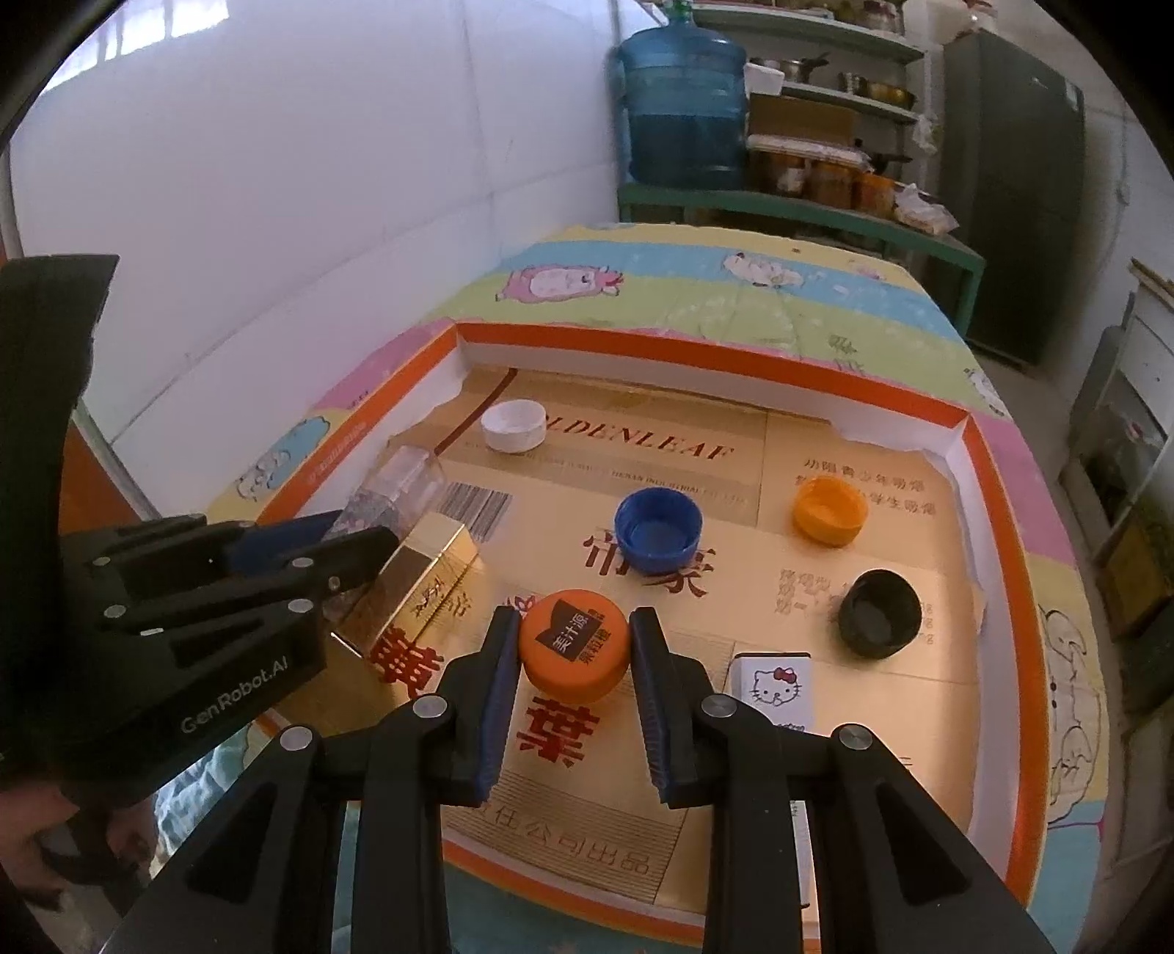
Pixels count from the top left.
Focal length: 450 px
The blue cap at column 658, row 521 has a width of 3.0 cm.
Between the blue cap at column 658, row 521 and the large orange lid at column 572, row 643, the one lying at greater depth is the blue cap.
